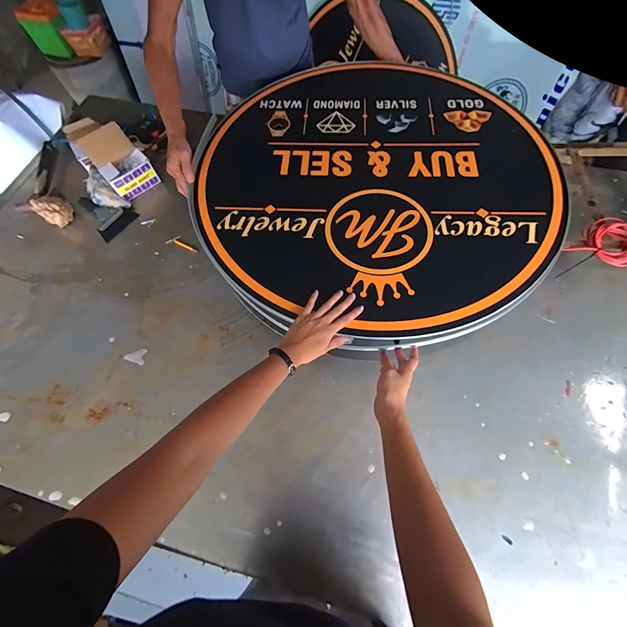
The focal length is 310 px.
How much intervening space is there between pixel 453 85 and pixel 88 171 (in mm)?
1127

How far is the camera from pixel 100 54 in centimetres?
189.8

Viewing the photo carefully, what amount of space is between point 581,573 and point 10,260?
1.564 metres

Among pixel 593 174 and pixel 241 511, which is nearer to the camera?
pixel 241 511

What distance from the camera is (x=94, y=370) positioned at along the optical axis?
2.480 ft

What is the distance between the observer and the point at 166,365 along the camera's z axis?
0.751 m

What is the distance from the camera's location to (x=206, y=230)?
2.327ft

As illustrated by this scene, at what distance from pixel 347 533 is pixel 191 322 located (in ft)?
1.939

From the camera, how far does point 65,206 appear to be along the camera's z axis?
0.925 m

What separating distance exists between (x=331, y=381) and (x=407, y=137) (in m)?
0.669

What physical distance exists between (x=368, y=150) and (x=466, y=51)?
3.928ft

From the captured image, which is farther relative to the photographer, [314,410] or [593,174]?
[593,174]

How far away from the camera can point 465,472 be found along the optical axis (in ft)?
2.080

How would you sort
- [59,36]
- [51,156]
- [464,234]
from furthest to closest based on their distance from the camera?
[59,36] → [51,156] → [464,234]

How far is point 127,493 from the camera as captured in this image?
295 mm

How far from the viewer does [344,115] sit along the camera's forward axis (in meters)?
0.862

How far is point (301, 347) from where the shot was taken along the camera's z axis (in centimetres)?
55.9

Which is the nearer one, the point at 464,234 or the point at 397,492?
the point at 397,492

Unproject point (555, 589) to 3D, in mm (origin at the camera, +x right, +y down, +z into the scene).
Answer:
(431, 490, 548)

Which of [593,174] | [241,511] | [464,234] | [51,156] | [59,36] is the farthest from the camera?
[59,36]

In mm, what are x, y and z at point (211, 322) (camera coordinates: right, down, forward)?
(-261, 24, 791)

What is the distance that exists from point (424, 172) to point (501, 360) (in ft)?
1.598

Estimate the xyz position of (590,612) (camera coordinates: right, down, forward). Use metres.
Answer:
(0.479, 0.518, 0.534)
